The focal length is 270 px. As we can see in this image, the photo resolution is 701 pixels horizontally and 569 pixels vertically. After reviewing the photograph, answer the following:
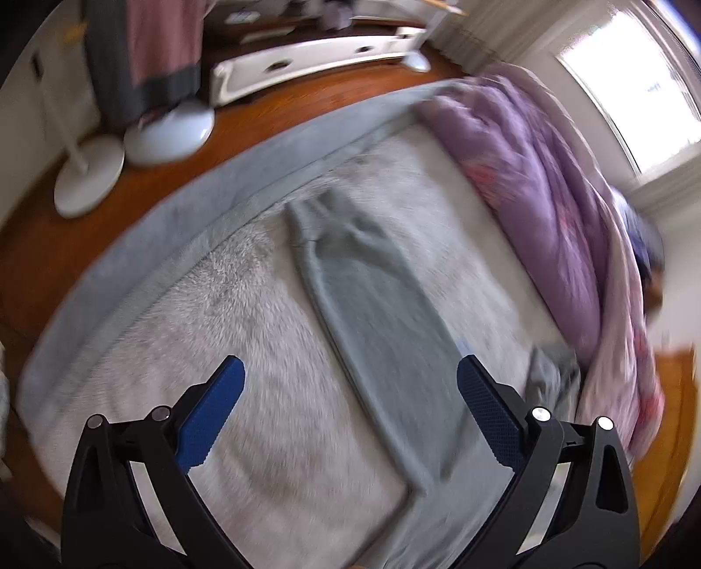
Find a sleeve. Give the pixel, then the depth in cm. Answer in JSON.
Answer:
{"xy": [373, 306], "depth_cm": 30.9}

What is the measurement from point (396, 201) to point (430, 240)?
0.240 ft

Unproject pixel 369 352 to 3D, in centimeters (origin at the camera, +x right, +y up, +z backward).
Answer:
(2.0, -7.7, -29.4)

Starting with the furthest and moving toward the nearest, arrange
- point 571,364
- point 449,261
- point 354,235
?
point 571,364 → point 449,261 → point 354,235

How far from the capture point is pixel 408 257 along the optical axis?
0.345 meters

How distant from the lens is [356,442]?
0.878 ft

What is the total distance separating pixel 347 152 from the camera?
34.3 cm

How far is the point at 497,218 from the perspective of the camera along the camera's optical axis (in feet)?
1.535

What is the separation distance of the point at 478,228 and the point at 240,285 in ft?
1.289

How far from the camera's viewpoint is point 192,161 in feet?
2.619

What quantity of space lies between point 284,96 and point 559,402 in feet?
4.906

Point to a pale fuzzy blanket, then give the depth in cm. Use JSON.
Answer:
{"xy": [218, 315], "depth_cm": 23.8}

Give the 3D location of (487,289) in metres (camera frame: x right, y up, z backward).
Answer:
(0.227, -0.009, -0.408)

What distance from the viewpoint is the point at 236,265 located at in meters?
0.255

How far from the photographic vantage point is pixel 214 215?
0.839 ft

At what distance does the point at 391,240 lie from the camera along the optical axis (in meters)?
0.337

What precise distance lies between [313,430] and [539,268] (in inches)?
20.44

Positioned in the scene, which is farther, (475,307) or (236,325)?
(475,307)
